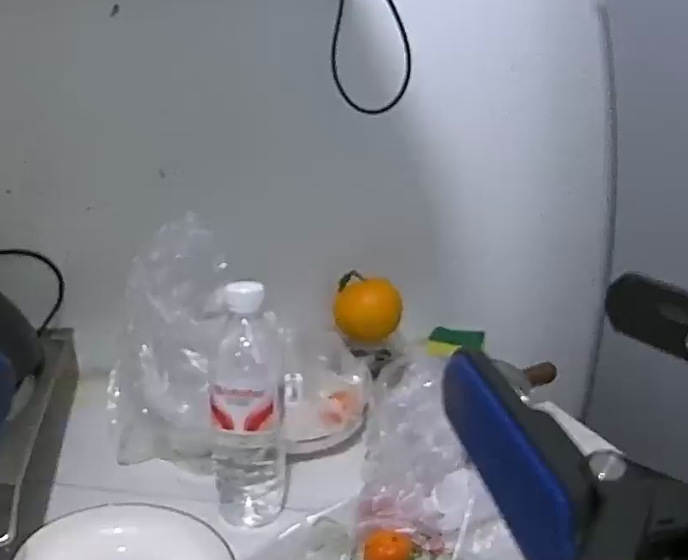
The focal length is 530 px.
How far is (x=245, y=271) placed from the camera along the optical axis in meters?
0.754

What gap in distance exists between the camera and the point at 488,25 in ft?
2.587

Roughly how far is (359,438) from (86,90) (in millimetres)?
580

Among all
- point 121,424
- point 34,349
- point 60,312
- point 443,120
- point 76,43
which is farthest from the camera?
point 443,120

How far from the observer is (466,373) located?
0.376ft

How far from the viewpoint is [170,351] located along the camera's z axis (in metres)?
0.475

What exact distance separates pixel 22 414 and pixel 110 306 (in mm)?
284

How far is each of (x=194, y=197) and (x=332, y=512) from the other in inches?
18.64

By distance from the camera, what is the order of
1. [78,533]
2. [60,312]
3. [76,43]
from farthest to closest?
[60,312] → [76,43] → [78,533]

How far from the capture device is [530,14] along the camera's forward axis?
0.811 metres

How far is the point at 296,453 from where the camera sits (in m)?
0.540

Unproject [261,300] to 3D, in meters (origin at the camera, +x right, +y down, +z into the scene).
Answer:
(-0.065, 0.017, 0.413)

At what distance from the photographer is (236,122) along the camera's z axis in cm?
69.7

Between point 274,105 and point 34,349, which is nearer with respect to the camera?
point 34,349

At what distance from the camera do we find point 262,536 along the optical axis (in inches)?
17.02

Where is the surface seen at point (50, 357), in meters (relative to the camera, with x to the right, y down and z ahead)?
(-0.363, 0.109, 0.581)

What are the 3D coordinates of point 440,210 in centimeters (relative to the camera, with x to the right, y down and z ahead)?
(15.8, -10.8, 83.2)

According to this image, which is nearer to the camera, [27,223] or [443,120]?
[27,223]

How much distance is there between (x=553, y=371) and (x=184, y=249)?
1.577 ft

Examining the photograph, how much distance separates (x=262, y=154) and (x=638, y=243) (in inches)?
22.07

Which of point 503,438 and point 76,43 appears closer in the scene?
point 503,438

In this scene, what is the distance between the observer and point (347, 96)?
71.5 centimetres

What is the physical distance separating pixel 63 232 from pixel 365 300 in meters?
0.433
